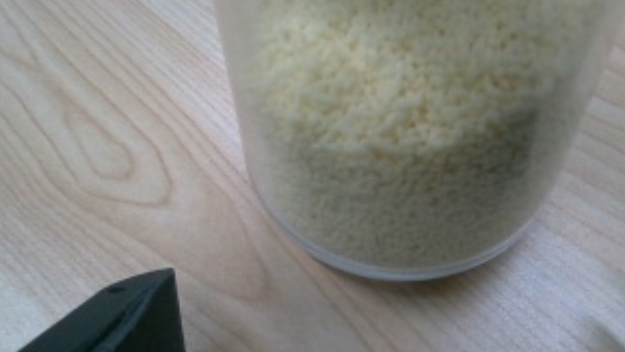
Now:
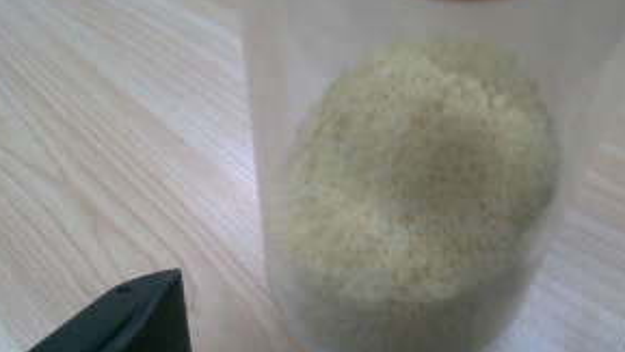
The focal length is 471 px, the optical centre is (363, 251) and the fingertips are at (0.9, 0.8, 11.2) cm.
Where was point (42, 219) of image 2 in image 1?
[9, 105]
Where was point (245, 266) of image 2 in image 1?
[229, 159]
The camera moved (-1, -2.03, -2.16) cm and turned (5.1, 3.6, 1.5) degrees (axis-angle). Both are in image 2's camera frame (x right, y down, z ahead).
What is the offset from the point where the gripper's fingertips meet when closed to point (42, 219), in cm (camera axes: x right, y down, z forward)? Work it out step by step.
Match in image 1: (9, 105)
Lens distortion: small
With the camera's turn undone = (9, 105) rotated by (-5.1, -3.6, -1.5) degrees = (-34, 154)
Shift in x = -34 - 42 = -76 px
Pixels from centre = -34 - 363 = -397 px
Depth = (focal length * move right - pixels from centre * move ahead) / shift = (471 * (-1) - (-397) * (-2.16)) / (-76) = (-471 - 857.52) / (-76) = -1328.52 / (-76) = 17.5 cm
Right of the camera: about -12.1 cm
Down from the camera: about -1.2 cm
From the fingertips = (right, down, depth) - fingertips = (-12.1, -1.2, 17.5) - (0.9, 0.8, 11.2) = (-13.0, -2.0, 6.3) cm
If I closed now, would that point be between the fingertips? no
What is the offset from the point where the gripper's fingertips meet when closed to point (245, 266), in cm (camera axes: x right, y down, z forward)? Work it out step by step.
Match in image 1: (229, 159)
Lens distortion: small
With the camera's turn undone = (229, 159) rotated by (-5.1, -3.6, -1.5) degrees = (197, 204)
Shift in y = 204 - 266 = -62 px
Pixels from centre = 204 - 251 = -47 px
Depth = (focal length * move down - pixels from centre * move ahead) / shift = (471 * (-2.03) - (-47) * (-2.16)) / (-62) = (-956.13 - 101.52) / (-62) = -1057.65 / (-62) = 17.1 cm
Right of the camera = (x - centre x) * depth / focal length = (245 - 363) * 17.1 / 471 = -4.3 cm
Down from the camera = (y - centre y) * depth / focal length = (266 - 251) * 17.1 / 471 = 0.5 cm
From the fingertips = (right, down, depth) - fingertips = (-4.3, 0.5, 17.1) - (0.9, 0.8, 11.2) = (-5.2, -0.3, 5.9) cm
If I closed now, would that point be between the fingertips? no
